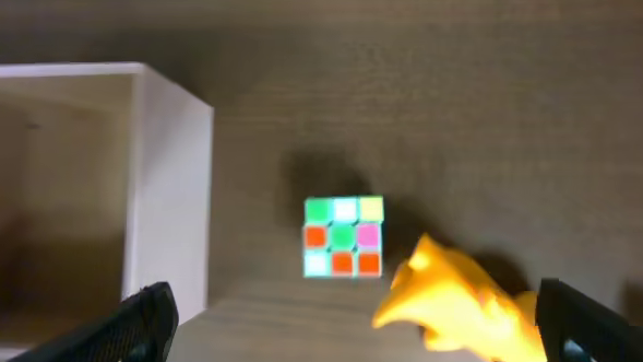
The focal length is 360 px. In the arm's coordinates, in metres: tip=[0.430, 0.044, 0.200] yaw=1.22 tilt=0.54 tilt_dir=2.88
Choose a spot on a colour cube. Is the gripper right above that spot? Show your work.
Colour cube: pixel (343, 218)
Spot straight below the gripper: (358, 246)
Error right in the picture ≈ -0.010 m
Error up in the picture ≈ 0.020 m
Picture right, in the arm's axes = (cos(yaw), sin(yaw)) = (cos(1.22), sin(1.22)) = (0.344, 0.939)
Picture up, in the arm's axes = (-sin(yaw), cos(yaw)) = (-0.939, 0.344)
Move = error right × picture right + error up × picture up = -0.010 × (0.344, 0.939) + 0.020 × (-0.939, 0.344) = (-0.022, -0.003) m
Target = tip + move = (0.430, 0.044) + (-0.022, -0.003) = (0.408, 0.041) m
Distance to move = √((-0.022)² + (-0.003)²) = 0.022 m
Lined up (within 0.02 m)? 0.022 ≥ 0.02, so no
